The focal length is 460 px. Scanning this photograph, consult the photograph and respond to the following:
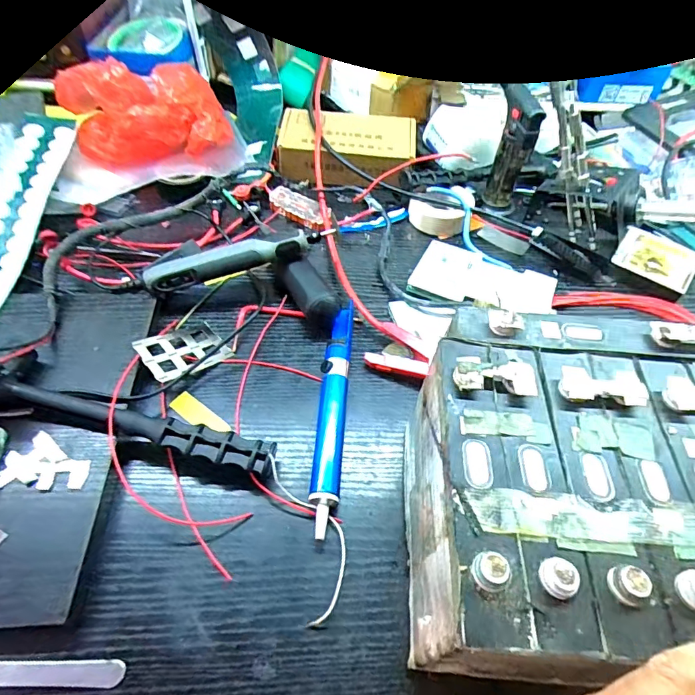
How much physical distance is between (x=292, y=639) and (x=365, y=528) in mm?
73

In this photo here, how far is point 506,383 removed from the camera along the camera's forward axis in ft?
0.798

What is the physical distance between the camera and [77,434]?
31.0 centimetres

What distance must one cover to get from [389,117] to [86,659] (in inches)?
21.92

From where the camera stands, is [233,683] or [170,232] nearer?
[233,683]

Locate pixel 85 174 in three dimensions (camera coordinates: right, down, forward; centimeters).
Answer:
(-27.5, -18.1, 48.8)

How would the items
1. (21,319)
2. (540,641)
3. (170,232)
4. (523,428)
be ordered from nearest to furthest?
(540,641)
(523,428)
(21,319)
(170,232)

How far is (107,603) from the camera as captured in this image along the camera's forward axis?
0.260 m

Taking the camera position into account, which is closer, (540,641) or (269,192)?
(540,641)

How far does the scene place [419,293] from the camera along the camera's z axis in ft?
1.345

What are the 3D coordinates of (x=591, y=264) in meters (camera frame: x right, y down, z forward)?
(0.231, -0.078, 0.439)

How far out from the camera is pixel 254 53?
0.585 metres

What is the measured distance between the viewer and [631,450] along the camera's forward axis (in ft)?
0.746

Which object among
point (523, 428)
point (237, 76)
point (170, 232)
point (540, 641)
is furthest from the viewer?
point (237, 76)

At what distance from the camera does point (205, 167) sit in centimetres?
50.0

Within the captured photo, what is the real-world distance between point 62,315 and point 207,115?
25.4 centimetres

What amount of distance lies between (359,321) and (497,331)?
15.6cm

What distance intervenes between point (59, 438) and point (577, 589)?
31.0 centimetres

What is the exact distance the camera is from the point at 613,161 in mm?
576

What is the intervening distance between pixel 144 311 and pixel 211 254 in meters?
0.071

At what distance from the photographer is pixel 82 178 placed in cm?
48.1

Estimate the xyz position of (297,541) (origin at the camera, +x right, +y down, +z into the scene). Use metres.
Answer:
(-0.032, 0.121, 0.291)

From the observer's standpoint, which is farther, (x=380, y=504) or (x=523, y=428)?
(x=380, y=504)
